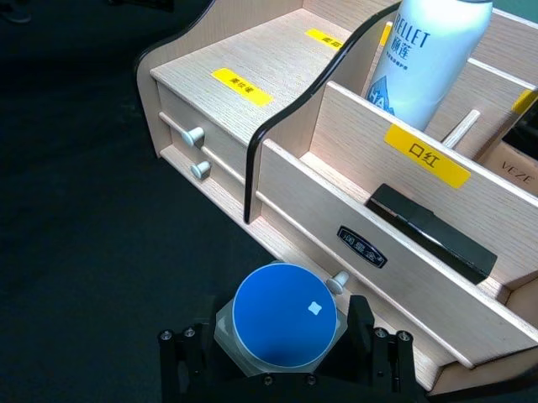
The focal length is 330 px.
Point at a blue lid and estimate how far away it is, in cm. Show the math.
Pixel: (284, 308)
Opposite edges: (233, 315), (336, 315)
Apparent size = 336 - 233 = 103 px
Physical size ≈ 5.2 cm
Depth = focal length × physical size / apparent size = 330 × 5.2 / 103 = 16.7 cm
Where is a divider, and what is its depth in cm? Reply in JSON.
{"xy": [496, 213], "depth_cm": 17.4}
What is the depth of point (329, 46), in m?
0.277
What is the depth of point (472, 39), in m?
0.159
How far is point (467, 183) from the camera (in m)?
0.176
